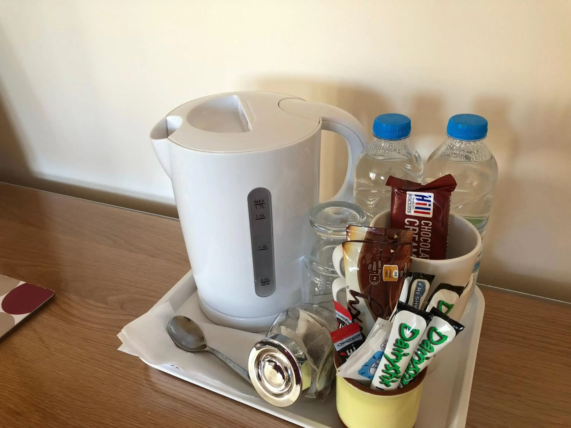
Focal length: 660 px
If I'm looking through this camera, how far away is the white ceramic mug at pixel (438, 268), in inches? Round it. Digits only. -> 19
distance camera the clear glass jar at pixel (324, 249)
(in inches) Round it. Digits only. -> 24
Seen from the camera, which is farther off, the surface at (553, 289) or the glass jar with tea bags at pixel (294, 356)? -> surface at (553, 289)
